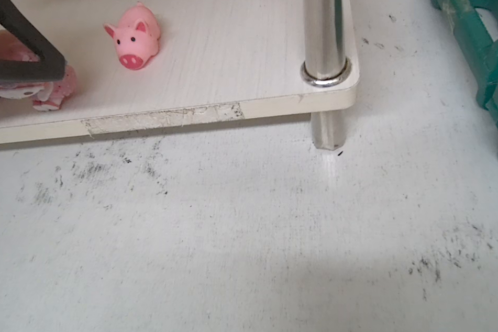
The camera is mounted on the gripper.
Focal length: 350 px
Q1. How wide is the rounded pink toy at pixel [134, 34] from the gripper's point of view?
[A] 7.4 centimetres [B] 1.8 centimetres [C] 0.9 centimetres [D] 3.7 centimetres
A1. [D] 3.7 centimetres

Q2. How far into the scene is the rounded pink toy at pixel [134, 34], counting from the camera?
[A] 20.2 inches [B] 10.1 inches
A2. [B] 10.1 inches

